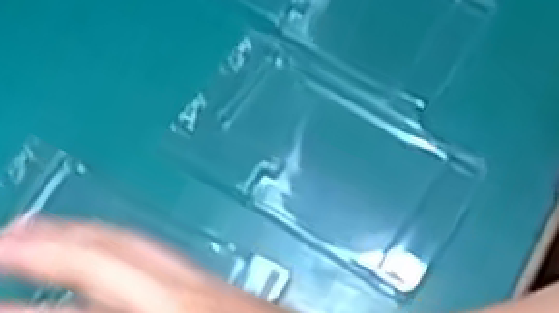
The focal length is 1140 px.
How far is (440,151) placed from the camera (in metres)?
0.50

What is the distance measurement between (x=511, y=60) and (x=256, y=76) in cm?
11.9

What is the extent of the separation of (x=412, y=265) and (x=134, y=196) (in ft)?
0.40

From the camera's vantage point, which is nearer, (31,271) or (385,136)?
(31,271)

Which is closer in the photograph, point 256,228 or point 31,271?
point 31,271

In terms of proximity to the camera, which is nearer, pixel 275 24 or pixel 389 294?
pixel 389 294

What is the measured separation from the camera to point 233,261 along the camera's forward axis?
1.559 ft

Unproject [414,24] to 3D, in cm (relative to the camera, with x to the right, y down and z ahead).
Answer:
(6.4, -6.2, 53.5)

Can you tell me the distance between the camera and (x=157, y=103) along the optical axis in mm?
502

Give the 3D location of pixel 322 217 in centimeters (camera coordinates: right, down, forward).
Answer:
(1.8, 2.6, 48.4)

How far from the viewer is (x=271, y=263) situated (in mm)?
474

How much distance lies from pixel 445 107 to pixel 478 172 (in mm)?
34

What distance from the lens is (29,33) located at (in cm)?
53.1

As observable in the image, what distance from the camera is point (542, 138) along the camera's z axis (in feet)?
1.66

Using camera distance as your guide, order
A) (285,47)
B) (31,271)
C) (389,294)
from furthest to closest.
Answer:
1. (285,47)
2. (389,294)
3. (31,271)

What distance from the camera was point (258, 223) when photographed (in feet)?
1.58

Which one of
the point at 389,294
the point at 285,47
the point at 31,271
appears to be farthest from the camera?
the point at 285,47

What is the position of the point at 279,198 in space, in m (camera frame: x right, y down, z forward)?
(0.000, 0.018, 0.487)

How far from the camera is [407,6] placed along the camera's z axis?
54.1cm

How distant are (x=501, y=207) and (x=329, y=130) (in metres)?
0.08

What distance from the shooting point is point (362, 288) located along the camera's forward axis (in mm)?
472

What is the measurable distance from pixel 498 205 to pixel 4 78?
0.23 meters

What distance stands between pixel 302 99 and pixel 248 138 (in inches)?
1.22
